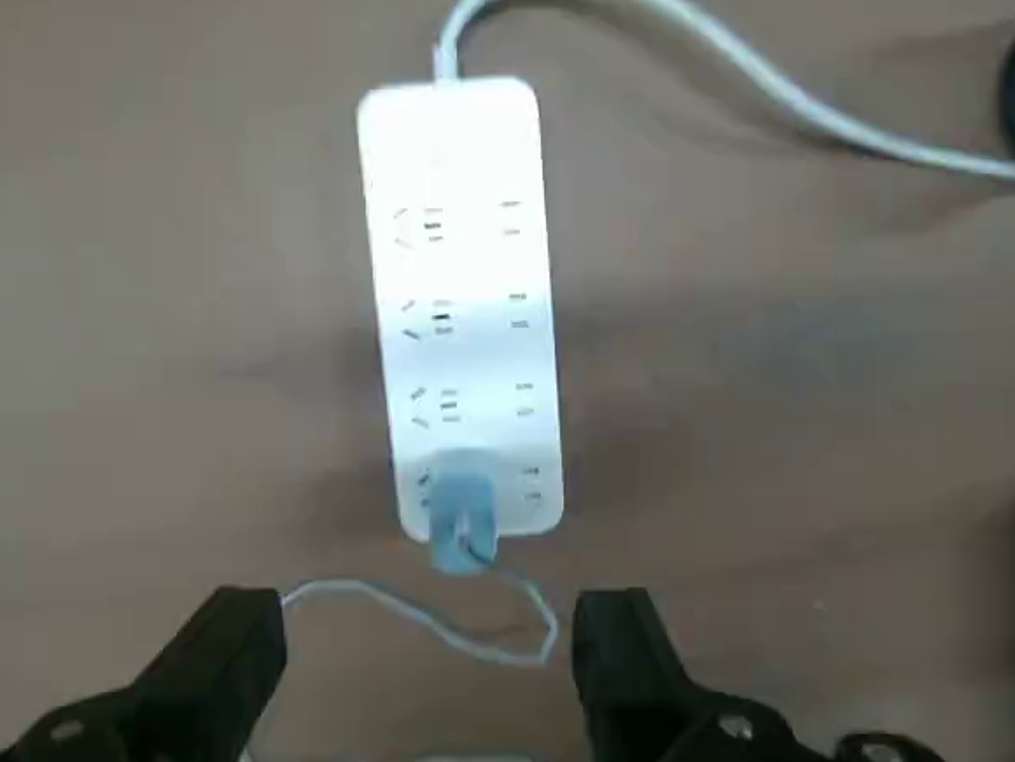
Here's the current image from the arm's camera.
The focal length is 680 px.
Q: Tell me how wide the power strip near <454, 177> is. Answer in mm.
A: 81 mm
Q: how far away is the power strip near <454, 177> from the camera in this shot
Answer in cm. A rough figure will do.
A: 31 cm
